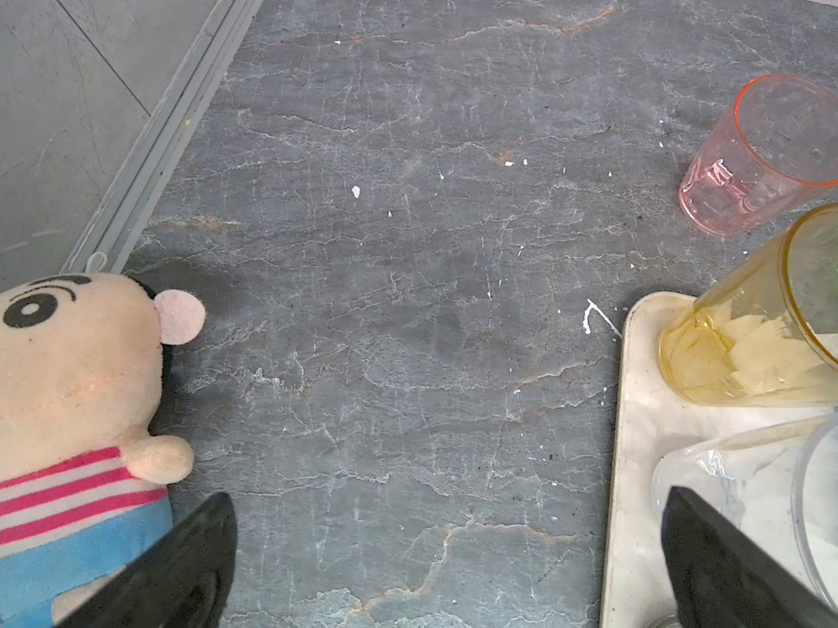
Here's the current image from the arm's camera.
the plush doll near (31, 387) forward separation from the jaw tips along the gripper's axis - 10.2 centimetres
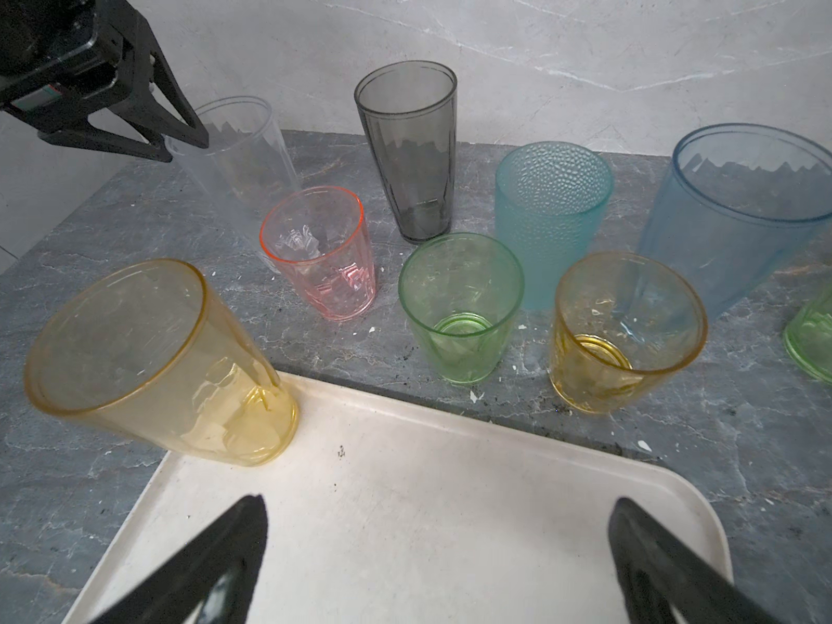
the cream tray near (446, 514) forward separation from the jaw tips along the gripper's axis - 9.3 centimetres
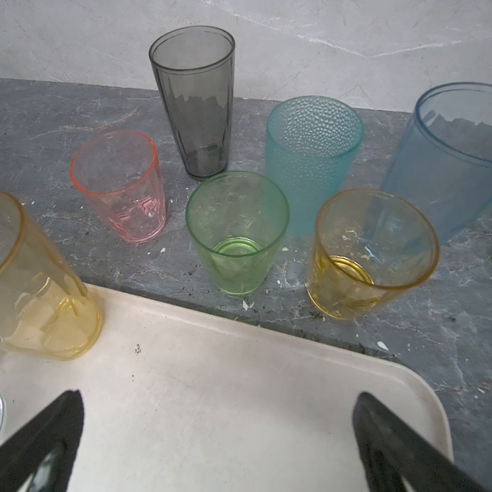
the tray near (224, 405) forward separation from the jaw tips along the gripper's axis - 8.8 centimetres
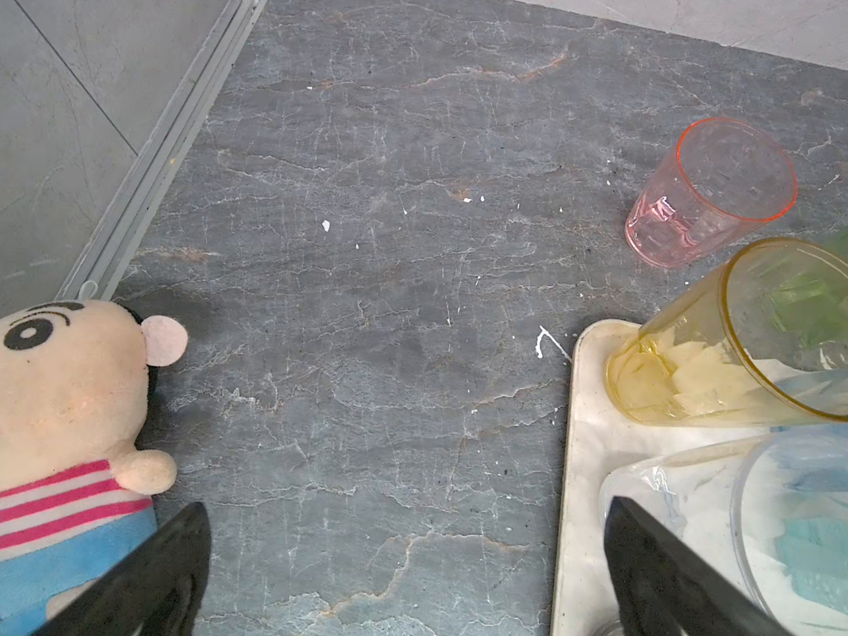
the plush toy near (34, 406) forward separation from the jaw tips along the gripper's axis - 10.4 centimetres
